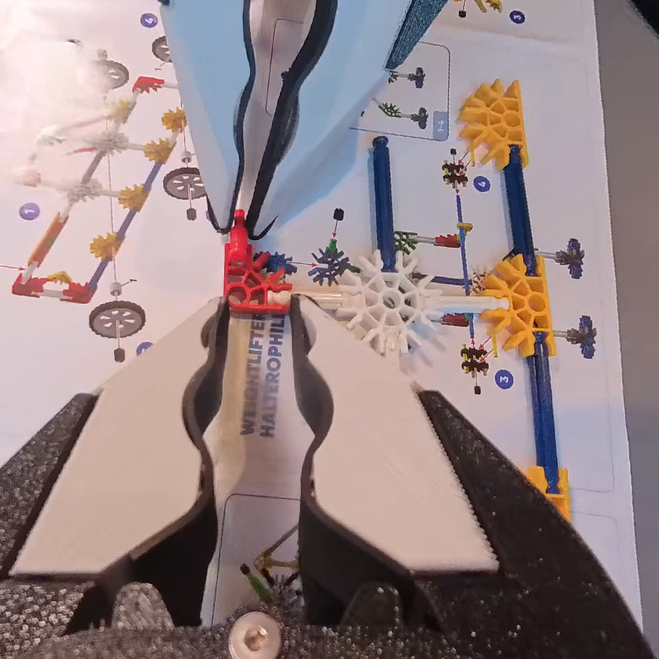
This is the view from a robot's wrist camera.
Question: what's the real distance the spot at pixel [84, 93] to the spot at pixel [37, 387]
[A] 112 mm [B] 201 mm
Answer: [A] 112 mm

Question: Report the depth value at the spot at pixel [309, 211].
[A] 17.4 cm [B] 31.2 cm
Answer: [A] 17.4 cm

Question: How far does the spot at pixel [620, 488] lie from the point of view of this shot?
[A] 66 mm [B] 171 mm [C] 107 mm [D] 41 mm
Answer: [B] 171 mm

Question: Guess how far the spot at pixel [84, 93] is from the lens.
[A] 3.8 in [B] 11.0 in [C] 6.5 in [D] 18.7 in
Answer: [C] 6.5 in

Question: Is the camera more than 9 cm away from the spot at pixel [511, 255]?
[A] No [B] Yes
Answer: [B] Yes

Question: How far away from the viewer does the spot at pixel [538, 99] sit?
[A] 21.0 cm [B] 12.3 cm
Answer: [A] 21.0 cm

